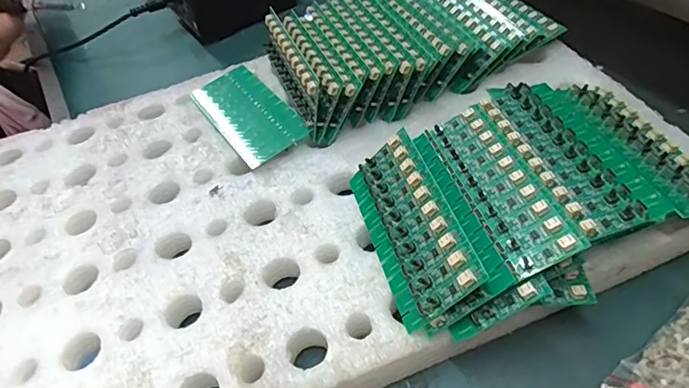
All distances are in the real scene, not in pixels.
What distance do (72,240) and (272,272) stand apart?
17.2 centimetres

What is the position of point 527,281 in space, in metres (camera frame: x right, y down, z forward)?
(0.104, 0.050, 0.284)

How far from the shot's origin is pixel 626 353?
1.006ft

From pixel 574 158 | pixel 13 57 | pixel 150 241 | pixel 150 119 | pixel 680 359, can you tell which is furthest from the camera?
pixel 13 57

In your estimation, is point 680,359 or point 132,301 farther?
point 132,301

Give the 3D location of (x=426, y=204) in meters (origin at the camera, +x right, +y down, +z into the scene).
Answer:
(0.054, 0.007, 0.324)

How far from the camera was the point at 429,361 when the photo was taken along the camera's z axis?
1.030 ft

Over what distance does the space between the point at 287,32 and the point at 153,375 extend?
31.7cm

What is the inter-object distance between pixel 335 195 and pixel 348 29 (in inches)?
6.58

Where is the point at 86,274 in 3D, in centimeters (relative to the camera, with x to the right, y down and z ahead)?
(-19.3, 6.0, 37.3)

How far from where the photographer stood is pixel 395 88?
16.55 inches

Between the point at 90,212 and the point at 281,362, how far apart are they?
0.224 m

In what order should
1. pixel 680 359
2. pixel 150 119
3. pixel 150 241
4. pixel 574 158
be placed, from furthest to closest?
pixel 150 119
pixel 150 241
pixel 574 158
pixel 680 359

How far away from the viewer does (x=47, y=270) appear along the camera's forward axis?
14.97 inches

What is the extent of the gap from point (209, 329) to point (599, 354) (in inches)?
9.75

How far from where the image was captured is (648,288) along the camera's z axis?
13.11 inches

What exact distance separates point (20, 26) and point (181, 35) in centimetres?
18.1

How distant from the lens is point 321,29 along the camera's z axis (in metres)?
0.473

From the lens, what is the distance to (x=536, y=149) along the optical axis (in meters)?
0.336

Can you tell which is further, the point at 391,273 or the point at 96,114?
the point at 96,114

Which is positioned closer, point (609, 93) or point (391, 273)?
point (391, 273)

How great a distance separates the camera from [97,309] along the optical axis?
349mm

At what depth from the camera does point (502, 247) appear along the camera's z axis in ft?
0.971
